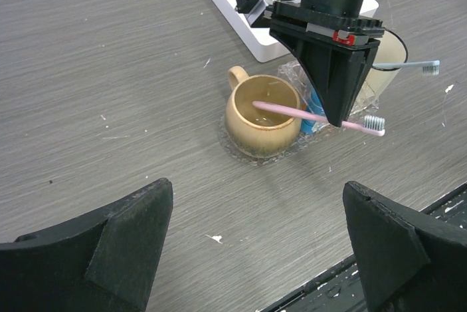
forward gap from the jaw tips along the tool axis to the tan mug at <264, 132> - 15.6 centimeters.
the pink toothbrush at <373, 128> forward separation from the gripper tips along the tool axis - 11.2 centimeters.
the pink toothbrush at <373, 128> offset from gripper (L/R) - Right 11.0 centimeters.
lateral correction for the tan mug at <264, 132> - Right 0.6 centimeters.
